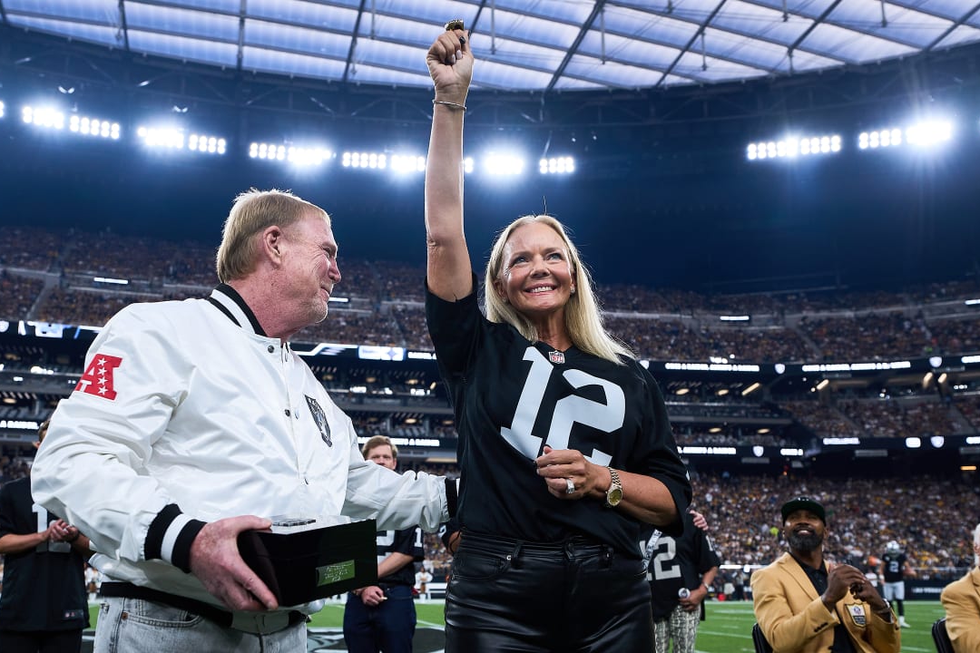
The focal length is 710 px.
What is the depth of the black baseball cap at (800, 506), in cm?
453.5
